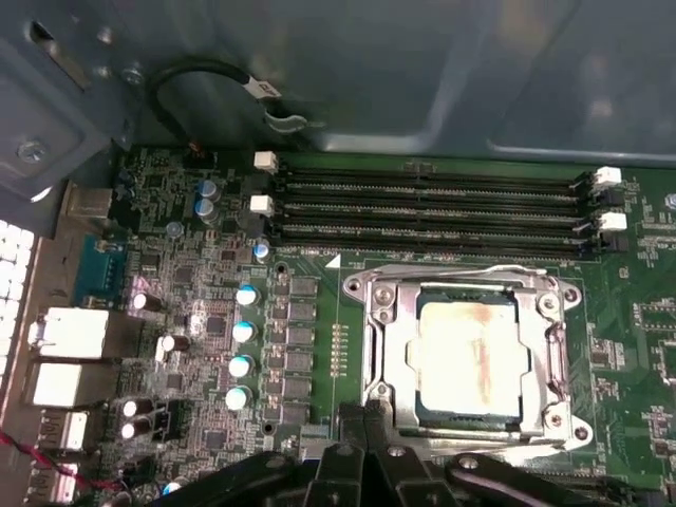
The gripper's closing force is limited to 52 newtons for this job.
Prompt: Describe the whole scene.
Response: A green circuit board sits inside a metal computer case, with a processor held in a metal frame right of centre. Long black slots with white end clips run above it, and small components and metal ports fill the left side. A black gripper reaches in from the bottom edge.

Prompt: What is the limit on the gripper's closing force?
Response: The closing force is limited to 52 newtons.

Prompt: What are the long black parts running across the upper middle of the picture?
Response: Empty memory slots

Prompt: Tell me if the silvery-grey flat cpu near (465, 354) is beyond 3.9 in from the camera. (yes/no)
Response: yes

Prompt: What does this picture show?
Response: It shows the inside of an open computer, with a processor mounted on its motherboard and a black gripper at the bottom.

